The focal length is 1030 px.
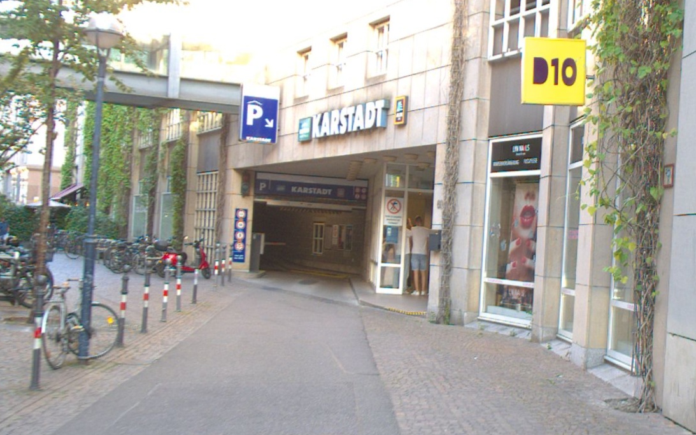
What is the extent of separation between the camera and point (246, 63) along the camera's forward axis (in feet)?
105

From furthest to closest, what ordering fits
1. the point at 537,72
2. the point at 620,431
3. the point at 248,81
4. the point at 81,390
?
the point at 248,81 → the point at 537,72 → the point at 81,390 → the point at 620,431

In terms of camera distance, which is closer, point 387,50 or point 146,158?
point 387,50

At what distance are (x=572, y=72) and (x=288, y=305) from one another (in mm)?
9955

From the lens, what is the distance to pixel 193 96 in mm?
29594

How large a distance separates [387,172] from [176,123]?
17.3 metres

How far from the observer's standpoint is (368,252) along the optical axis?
99.9ft

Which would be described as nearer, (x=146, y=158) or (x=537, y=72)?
(x=537, y=72)

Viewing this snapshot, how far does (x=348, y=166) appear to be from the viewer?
1124 inches

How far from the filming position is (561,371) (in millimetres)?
11830

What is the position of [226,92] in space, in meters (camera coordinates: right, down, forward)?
(-3.43, -3.38, 29.86)

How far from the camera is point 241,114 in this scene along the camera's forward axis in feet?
92.3

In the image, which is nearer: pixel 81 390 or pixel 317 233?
pixel 81 390

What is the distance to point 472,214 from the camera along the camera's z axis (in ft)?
60.8

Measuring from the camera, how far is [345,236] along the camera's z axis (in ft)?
122

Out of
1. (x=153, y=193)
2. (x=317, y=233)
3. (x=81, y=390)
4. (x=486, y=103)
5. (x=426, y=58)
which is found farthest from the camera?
(x=153, y=193)

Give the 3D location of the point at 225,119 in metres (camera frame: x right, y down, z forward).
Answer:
(-3.89, -2.97, 33.44)

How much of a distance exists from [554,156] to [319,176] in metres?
17.9

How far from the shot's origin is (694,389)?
8308mm

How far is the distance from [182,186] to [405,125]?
59.7 ft

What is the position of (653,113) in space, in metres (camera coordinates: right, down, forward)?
(2.94, -0.96, 9.72)

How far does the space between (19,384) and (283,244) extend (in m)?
32.7

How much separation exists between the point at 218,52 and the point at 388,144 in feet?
42.0
